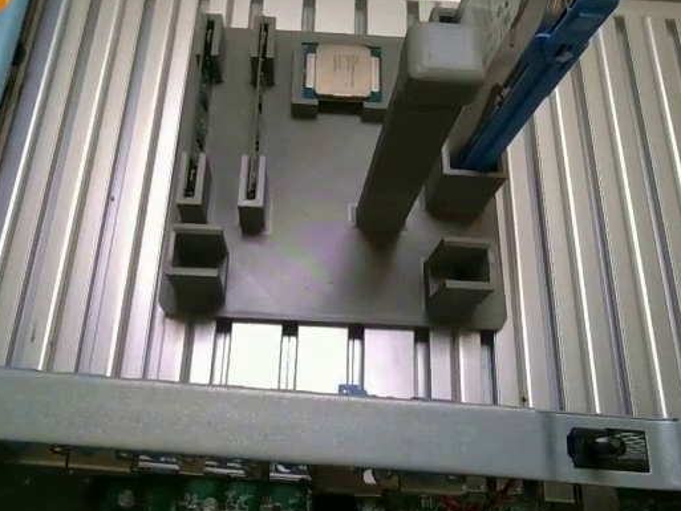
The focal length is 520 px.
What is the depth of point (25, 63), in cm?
36.9
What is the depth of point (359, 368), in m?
0.308
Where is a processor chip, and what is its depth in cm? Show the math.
Pixel: (345, 73)
Edge pixels: (314, 70), (374, 72)
Apparent size = √((374 - 314)² + (72 - 70)²) = 60 px
Physical size ≈ 4.1 cm
Depth = focal length · physical size / apparent size = 520 · 4.1 / 60 = 35.5 cm
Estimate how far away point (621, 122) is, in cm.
37.5
